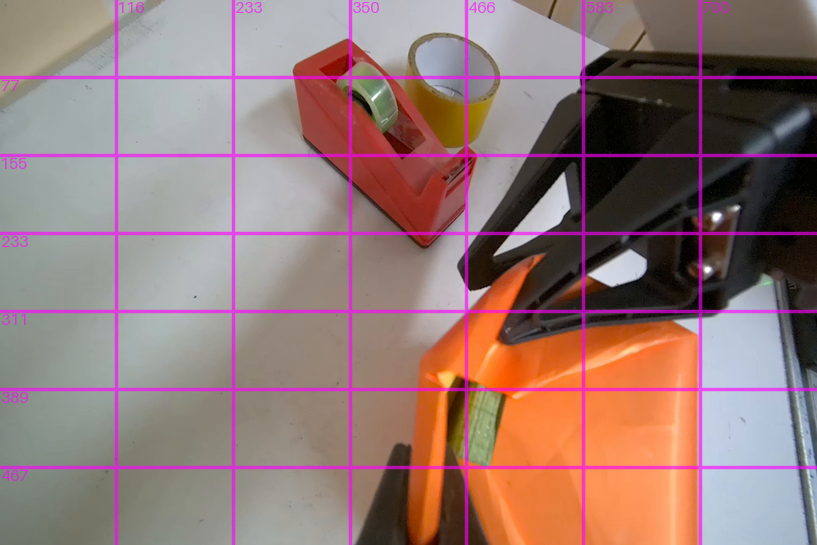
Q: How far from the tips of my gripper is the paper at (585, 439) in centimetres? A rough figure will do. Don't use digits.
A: Seven centimetres
